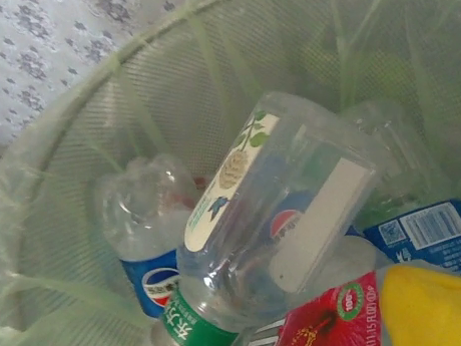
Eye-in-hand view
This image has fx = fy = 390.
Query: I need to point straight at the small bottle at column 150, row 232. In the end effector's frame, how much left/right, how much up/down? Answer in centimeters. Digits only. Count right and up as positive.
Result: -2.0, -7.3
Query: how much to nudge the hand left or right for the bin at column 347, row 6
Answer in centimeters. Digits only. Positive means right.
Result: 9.5
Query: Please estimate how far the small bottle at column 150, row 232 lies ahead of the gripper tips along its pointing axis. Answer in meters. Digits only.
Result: 0.112
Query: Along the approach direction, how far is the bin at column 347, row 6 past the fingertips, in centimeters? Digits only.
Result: 17.0
